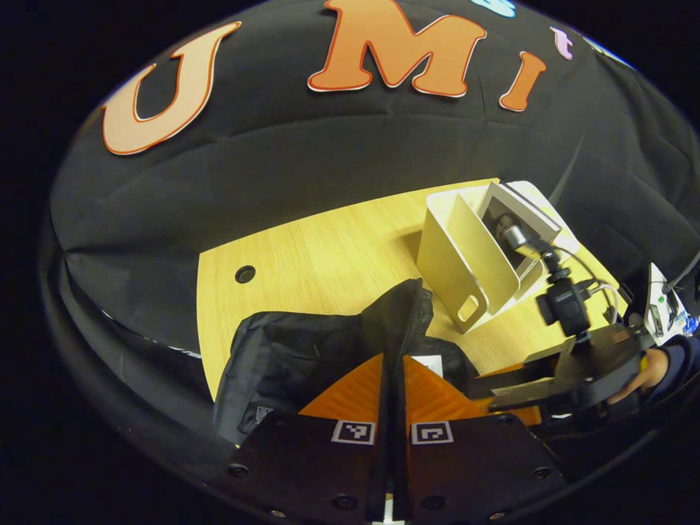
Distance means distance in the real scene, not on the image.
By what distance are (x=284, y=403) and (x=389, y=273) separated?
36.7 centimetres

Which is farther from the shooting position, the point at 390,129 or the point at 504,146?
the point at 504,146

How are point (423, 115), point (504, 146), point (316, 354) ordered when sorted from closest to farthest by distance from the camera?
point (316, 354)
point (423, 115)
point (504, 146)

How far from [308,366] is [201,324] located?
30.4cm

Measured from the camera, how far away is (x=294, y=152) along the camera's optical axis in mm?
446

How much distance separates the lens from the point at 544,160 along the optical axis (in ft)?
2.241

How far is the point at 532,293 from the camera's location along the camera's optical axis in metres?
0.440

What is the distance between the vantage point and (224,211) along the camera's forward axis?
1.691ft

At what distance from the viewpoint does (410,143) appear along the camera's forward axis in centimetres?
50.9

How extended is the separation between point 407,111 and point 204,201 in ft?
1.720

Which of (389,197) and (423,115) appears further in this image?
(389,197)

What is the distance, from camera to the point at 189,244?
0.547 m

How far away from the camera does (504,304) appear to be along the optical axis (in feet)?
1.214

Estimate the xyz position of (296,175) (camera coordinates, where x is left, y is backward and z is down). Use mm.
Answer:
(132, -505, -230)

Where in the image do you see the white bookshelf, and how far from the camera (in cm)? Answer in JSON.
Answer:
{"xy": [461, 270], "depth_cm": 35.2}

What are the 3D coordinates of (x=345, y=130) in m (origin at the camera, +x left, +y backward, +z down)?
(0.020, -0.431, -0.324)

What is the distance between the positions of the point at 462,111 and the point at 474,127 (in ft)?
0.285

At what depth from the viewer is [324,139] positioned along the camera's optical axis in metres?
0.440
